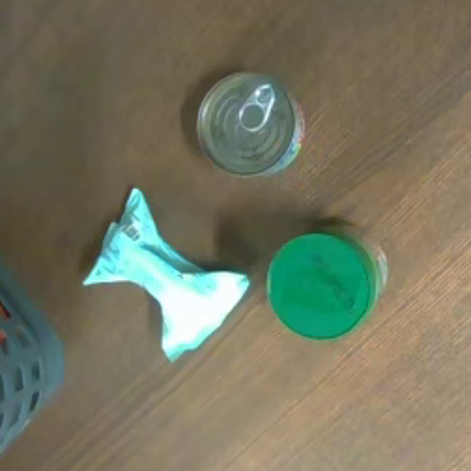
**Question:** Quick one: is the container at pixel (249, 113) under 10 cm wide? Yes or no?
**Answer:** yes

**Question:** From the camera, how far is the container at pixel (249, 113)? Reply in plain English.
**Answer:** Judging by eye, the container at pixel (249, 113) is 44.2 cm from the camera.

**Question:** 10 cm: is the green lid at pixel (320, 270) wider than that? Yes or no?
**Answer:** no

